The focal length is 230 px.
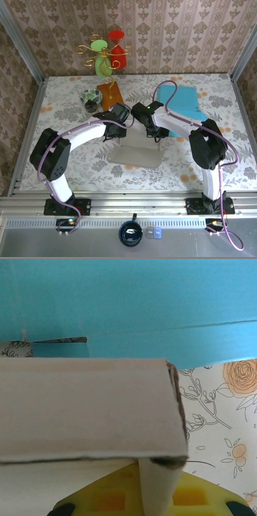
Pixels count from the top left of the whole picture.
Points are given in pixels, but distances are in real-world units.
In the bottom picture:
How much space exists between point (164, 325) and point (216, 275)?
4.5 cm

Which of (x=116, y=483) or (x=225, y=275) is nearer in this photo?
(x=116, y=483)

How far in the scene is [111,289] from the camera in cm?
12.6

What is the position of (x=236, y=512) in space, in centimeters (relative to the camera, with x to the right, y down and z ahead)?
(2.7, 3.1, 5.6)

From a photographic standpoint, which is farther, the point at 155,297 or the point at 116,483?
the point at 155,297

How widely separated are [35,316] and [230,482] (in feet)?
0.604

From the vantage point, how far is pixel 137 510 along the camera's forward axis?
60mm

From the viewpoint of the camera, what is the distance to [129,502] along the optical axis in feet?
0.217

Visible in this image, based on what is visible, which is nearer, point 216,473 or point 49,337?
point 49,337

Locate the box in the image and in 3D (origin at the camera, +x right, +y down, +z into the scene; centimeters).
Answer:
(62,406), at (-1.4, 0.4, 5.0)

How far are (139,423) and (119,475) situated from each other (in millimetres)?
40

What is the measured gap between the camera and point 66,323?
0.124 m

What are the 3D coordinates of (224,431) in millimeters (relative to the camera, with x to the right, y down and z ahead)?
(74, 34, 176)

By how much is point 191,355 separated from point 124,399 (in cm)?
10.5

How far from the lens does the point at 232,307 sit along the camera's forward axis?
0.143 meters

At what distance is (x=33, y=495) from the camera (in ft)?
0.493

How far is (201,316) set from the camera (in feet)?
0.458

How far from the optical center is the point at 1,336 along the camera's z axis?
0.413 ft
